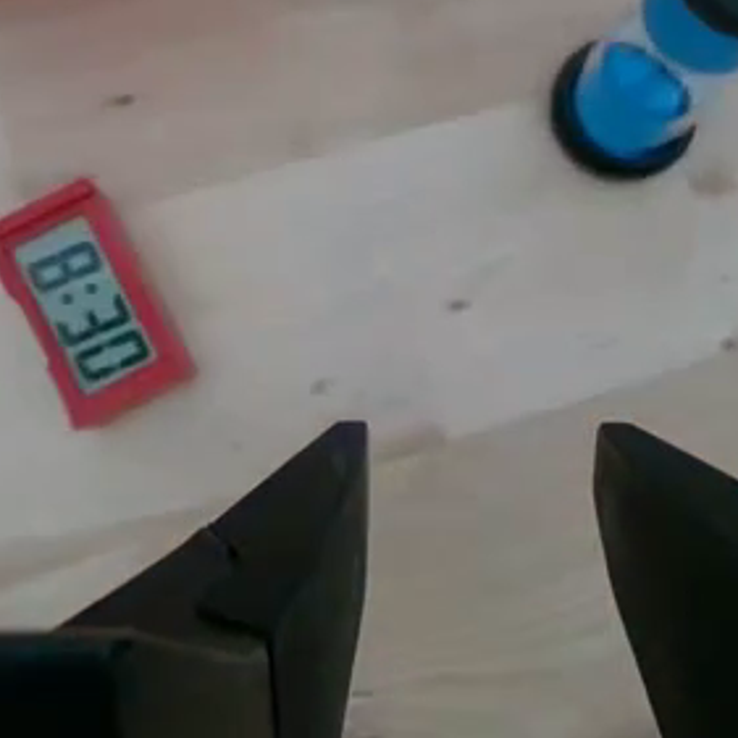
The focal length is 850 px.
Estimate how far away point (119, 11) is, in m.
0.259
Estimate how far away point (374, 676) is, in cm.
23.5
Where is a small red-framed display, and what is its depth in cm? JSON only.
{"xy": [59, 245], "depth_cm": 24.3}
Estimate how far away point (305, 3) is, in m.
0.266
